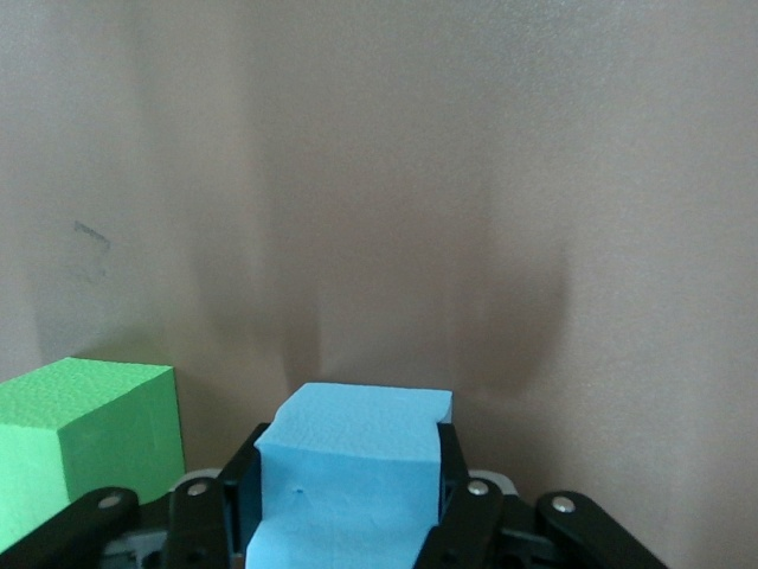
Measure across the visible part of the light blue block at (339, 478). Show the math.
Physical span: about 5.2 cm
Endpoints: (262, 474), (439, 485)
Span in the image = sqrt((439 - 262)^2 + (485 - 474)^2) = 177 px
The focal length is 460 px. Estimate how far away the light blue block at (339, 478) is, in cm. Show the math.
Depth = focal length * physical span / span in the image = 460 * 5.2 / 177 = 13.5 cm
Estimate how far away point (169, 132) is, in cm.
18.6
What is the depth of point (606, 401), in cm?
16.6
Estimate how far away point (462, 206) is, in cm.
16.5
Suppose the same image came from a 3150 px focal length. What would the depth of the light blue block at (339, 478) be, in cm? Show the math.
Depth = focal length * physical span / span in the image = 3150 * 5.2 / 177 = 92.5 cm
